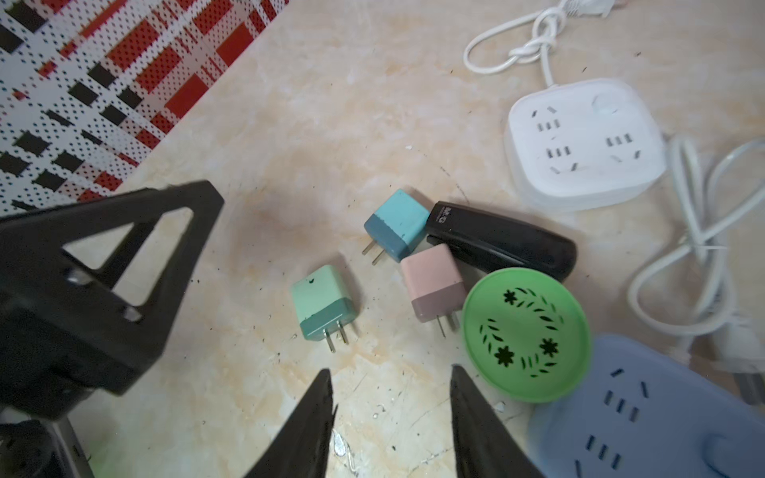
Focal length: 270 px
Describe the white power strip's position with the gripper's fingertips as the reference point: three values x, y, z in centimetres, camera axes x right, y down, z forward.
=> (15.2, -11.7, 11.1)
